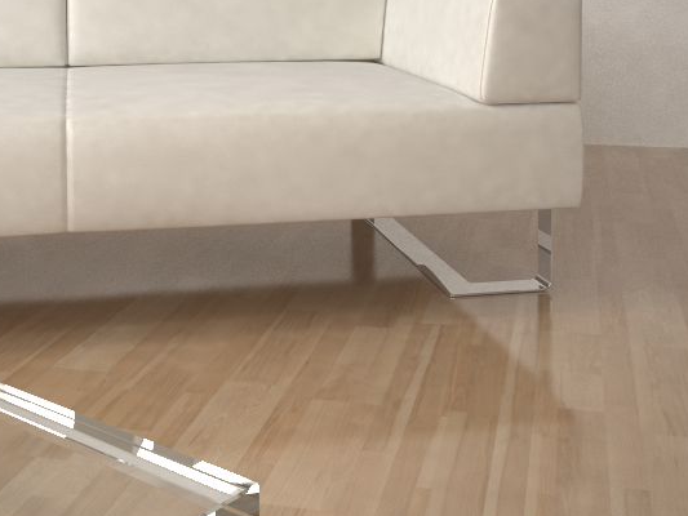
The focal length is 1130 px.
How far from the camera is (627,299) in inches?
85.0

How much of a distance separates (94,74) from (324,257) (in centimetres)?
62

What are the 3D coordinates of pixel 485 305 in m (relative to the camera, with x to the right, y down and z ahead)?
(0.25, 0.08, 2.12)

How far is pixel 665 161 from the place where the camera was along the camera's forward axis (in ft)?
11.3

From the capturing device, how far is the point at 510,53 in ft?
6.28

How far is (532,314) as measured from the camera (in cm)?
208

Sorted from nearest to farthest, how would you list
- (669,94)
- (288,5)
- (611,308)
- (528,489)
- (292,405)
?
1. (528,489)
2. (292,405)
3. (611,308)
4. (288,5)
5. (669,94)

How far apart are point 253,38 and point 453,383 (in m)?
0.98

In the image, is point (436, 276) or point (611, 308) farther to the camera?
point (436, 276)

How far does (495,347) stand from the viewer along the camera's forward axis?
75.3 inches

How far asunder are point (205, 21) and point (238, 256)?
50cm

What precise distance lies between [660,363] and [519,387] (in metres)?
0.25

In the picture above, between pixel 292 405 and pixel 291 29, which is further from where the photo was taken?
pixel 291 29

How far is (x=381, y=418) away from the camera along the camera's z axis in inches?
64.6

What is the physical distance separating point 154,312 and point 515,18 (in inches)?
32.2

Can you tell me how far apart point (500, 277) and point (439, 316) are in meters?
0.27

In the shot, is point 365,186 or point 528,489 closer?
point 528,489

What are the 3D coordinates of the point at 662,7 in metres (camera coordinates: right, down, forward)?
(1.02, -0.79, 3.57)

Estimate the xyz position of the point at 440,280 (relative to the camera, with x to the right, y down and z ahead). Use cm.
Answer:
(18, 4, 225)

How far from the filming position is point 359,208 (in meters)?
1.93

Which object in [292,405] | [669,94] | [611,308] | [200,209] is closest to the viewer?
[292,405]

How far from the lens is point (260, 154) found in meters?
1.86

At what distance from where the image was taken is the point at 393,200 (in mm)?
1934
